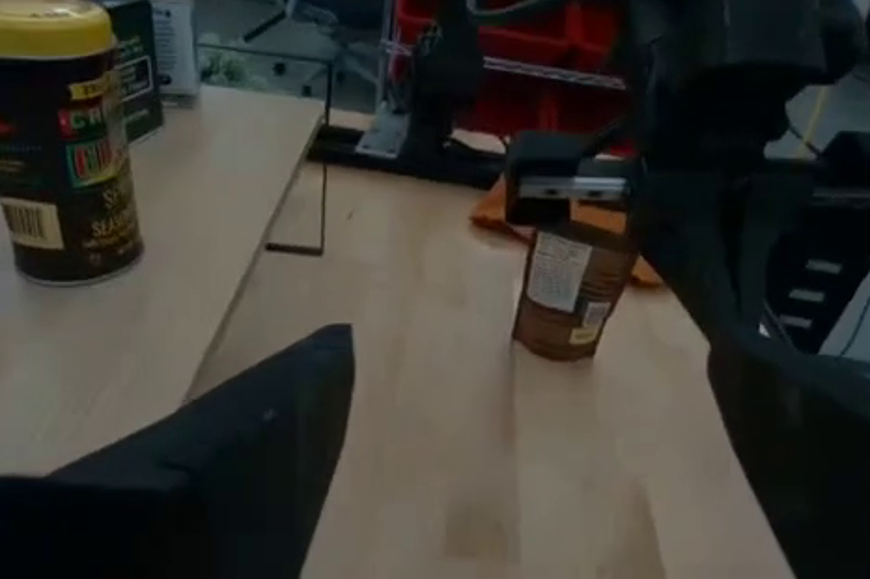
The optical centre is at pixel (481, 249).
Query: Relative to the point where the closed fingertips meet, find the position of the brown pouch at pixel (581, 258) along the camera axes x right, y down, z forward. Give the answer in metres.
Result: (0.064, -0.012, 0.334)
